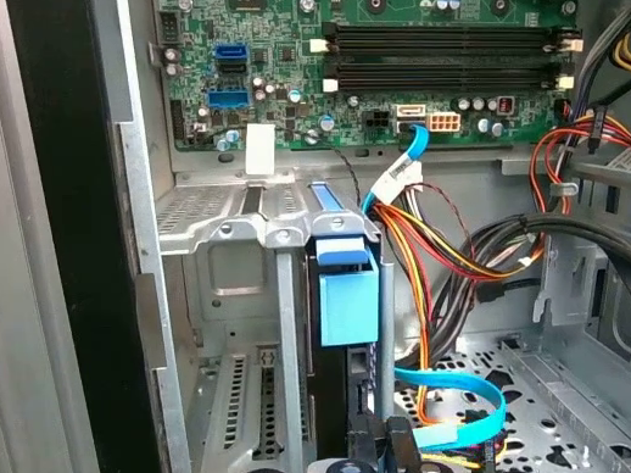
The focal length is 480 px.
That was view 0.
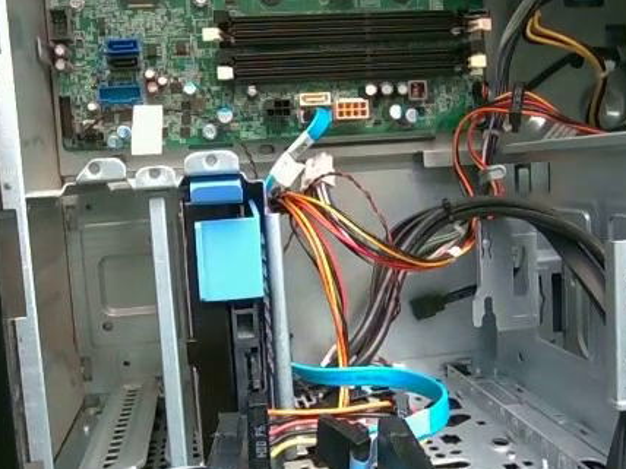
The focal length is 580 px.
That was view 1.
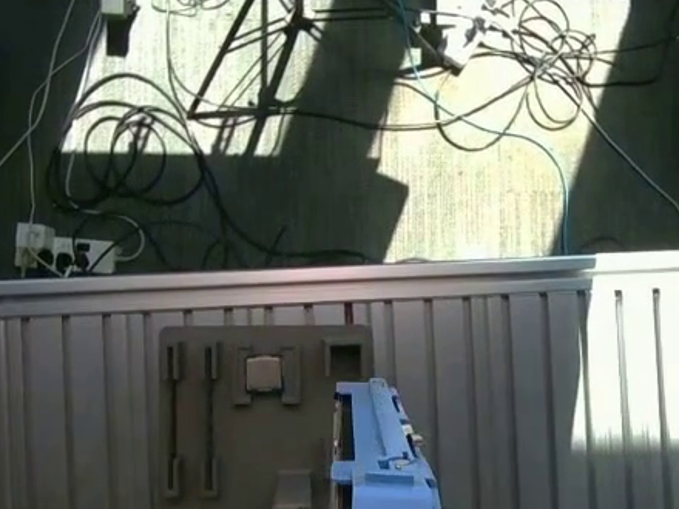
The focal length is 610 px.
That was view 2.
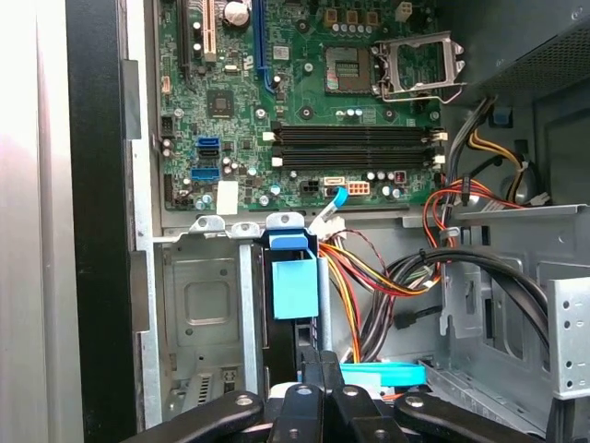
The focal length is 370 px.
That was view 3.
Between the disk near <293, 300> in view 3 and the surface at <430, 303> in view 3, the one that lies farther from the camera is the surface at <430, 303> in view 3.
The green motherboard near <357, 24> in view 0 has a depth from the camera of 27.4 centimetres.
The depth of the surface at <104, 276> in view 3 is 13.5 centimetres.
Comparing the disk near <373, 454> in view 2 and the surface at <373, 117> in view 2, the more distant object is the surface at <373, 117> in view 2.
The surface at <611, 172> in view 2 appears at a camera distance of 153.4 centimetres.
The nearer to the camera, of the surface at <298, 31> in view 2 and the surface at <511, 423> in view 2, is the surface at <511, 423> in view 2.
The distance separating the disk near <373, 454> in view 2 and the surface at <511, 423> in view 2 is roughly 50.2 centimetres.
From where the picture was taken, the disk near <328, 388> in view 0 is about 17.9 centimetres away.
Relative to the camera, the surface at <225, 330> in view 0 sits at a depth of 32.8 centimetres.
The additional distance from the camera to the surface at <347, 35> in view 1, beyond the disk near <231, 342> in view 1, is 12.6 centimetres.
